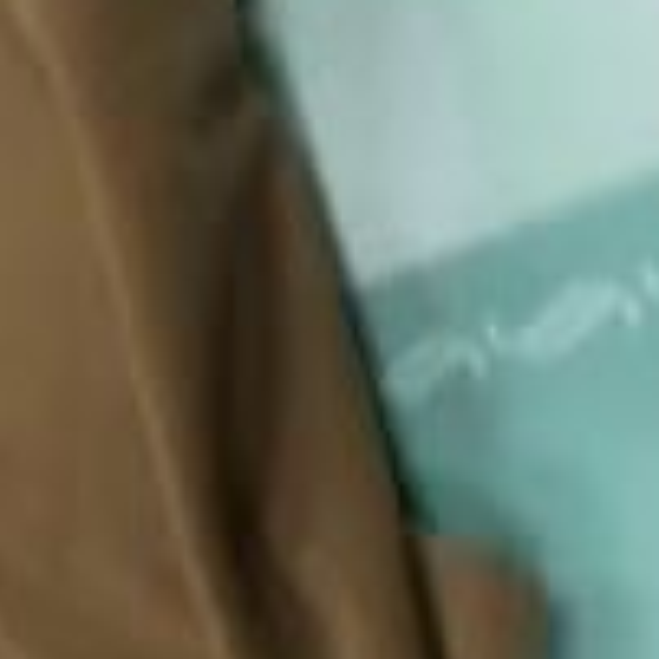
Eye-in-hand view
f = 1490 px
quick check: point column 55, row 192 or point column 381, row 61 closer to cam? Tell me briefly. Point column 381, row 61 is closer to the camera.
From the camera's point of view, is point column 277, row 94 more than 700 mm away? no
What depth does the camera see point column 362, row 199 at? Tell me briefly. I'd estimate 292 mm.
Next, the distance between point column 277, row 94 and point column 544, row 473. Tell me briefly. ~92 mm
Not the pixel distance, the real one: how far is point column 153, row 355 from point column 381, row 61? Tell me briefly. About 69 mm.
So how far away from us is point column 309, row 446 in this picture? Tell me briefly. The depth is 281 mm.
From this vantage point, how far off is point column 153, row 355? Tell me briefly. Close to 278 mm.
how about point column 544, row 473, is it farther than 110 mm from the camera yes
